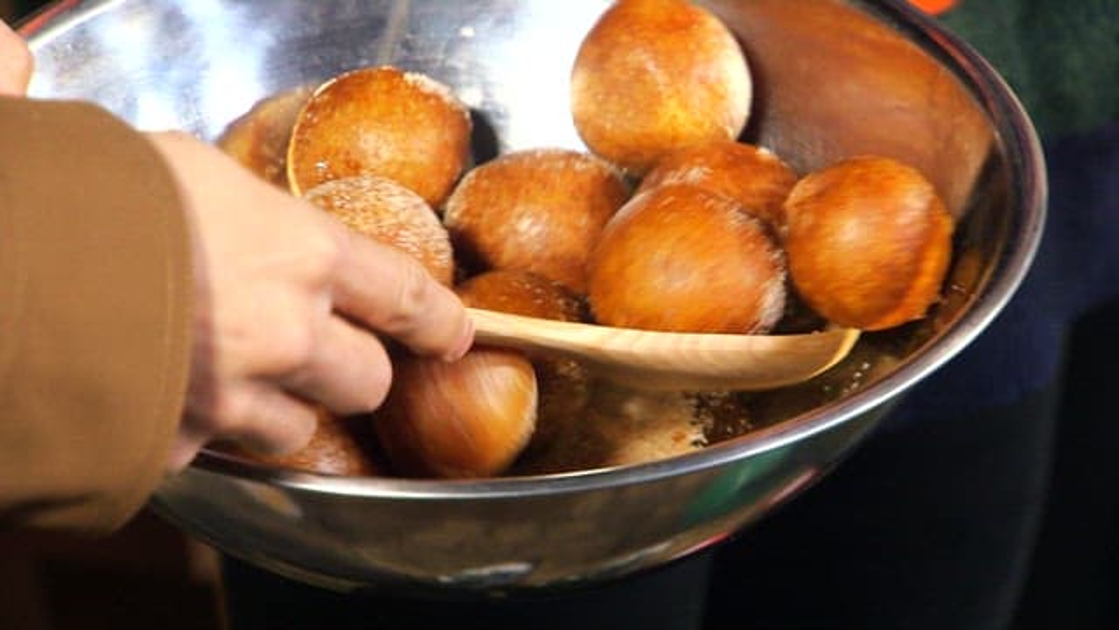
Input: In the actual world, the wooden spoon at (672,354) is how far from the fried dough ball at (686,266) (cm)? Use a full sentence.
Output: The vector from the wooden spoon at (672,354) to the fried dough ball at (686,266) has a length of 2.8cm.
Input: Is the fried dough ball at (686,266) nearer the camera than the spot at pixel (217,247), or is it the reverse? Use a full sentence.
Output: Depth-wise, of the fried dough ball at (686,266) and the spot at pixel (217,247), the nearer is the spot at pixel (217,247).
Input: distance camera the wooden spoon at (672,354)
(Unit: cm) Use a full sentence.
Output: The wooden spoon at (672,354) sits 55.0cm from the camera.
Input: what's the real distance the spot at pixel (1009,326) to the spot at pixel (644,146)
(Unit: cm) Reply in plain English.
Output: Straight-line distance, the spot at pixel (1009,326) to the spot at pixel (644,146): 16.1cm.
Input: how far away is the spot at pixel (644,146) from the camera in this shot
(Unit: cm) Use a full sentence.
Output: The estimated depth of the spot at pixel (644,146) from the camera is 63.9cm.
